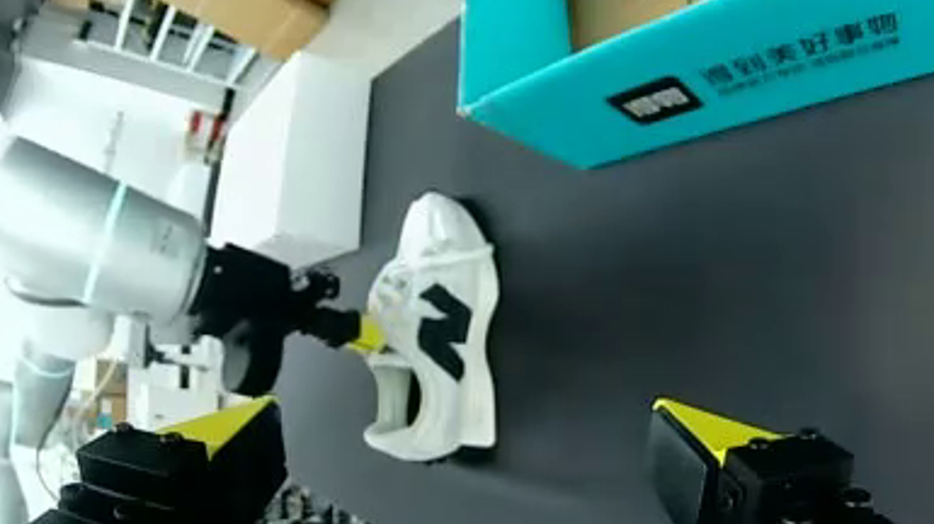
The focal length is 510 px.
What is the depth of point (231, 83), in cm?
453.4
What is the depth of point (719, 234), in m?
0.366
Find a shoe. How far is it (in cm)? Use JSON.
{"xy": [435, 292], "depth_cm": 50.5}
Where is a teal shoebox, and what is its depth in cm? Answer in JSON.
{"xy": [721, 61], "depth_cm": 28.4}
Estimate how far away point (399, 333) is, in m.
0.477
